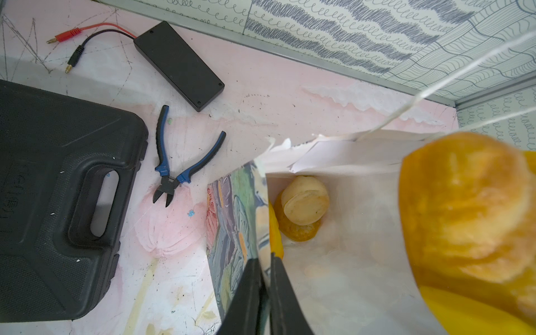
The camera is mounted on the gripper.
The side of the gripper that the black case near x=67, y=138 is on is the left.
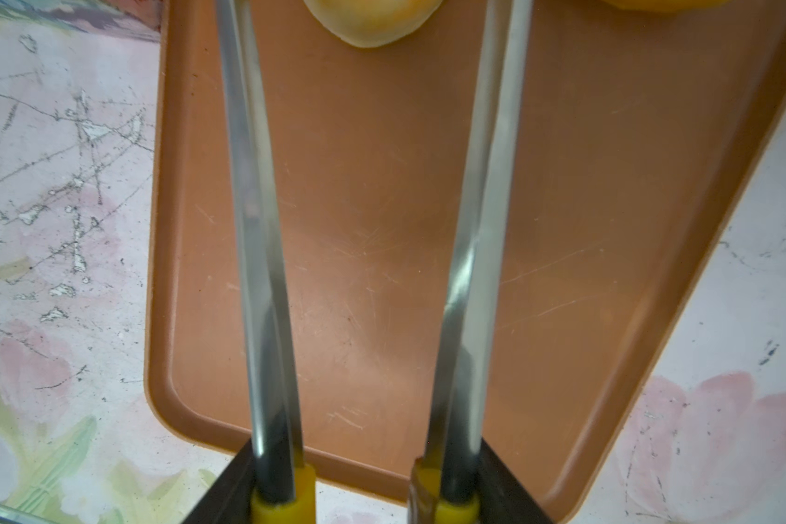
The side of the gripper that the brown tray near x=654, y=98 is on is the right.
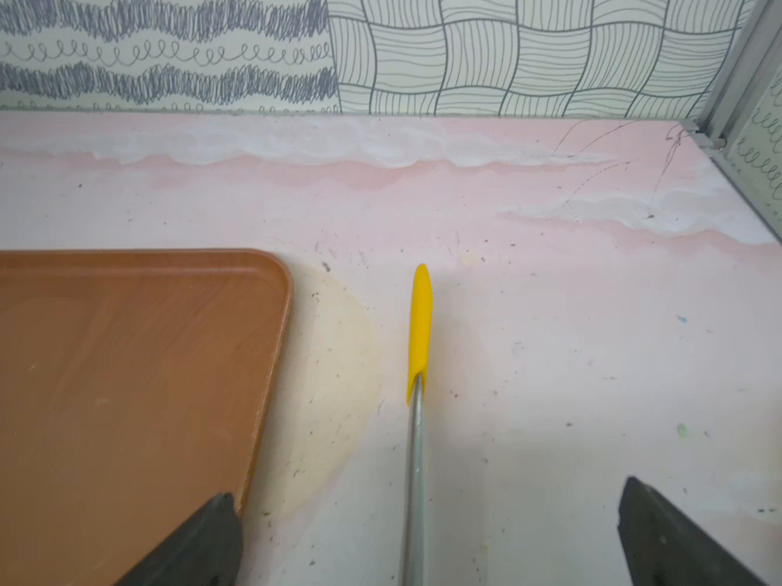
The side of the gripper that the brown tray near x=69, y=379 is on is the left.
